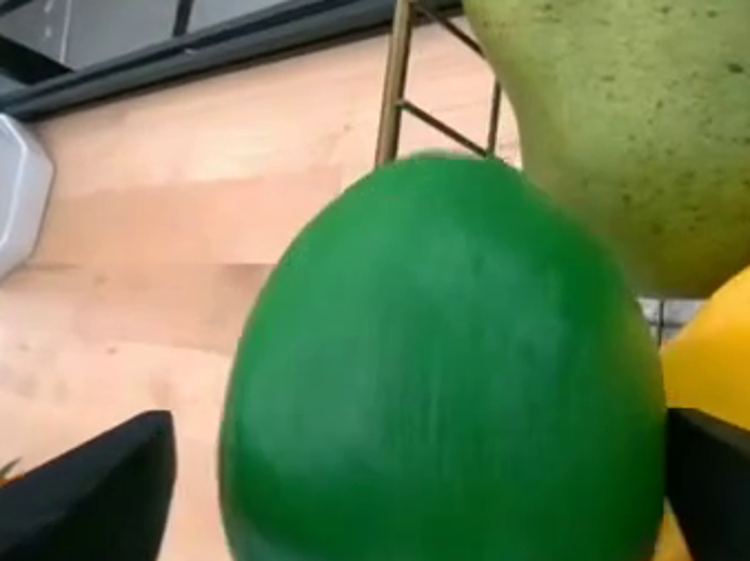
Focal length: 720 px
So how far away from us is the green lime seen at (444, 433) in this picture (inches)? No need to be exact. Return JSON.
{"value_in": 3}
